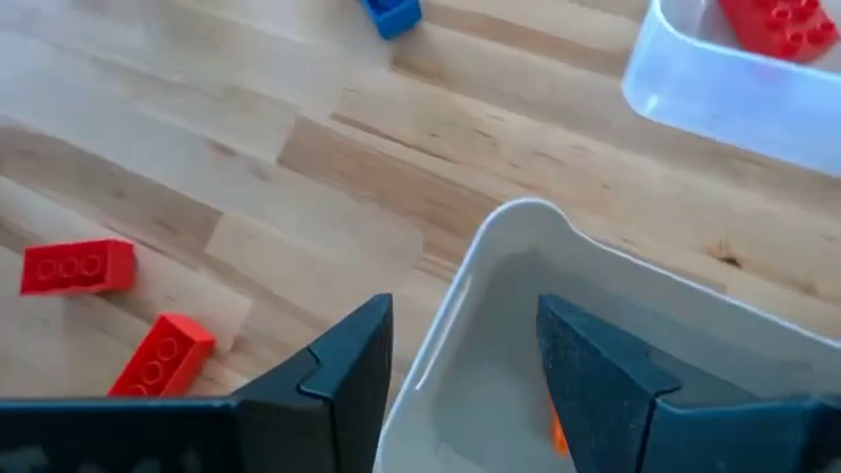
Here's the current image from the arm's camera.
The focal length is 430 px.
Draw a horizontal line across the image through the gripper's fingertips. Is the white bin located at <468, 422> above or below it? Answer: Below.
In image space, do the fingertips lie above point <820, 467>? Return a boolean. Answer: True.
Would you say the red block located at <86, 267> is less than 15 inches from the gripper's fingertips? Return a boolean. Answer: True
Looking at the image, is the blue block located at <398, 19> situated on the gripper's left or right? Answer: Left.
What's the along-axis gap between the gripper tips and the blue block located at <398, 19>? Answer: Approximately 8.8 inches.
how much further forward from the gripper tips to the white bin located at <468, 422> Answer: Approximately 3.9 inches.
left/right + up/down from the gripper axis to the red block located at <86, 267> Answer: 9.2 inches to the left / 2.3 inches down.
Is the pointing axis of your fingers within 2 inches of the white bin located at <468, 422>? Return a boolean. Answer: False
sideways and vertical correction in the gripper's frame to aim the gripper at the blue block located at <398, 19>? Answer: 1.2 inches to the left / 3.7 inches up.
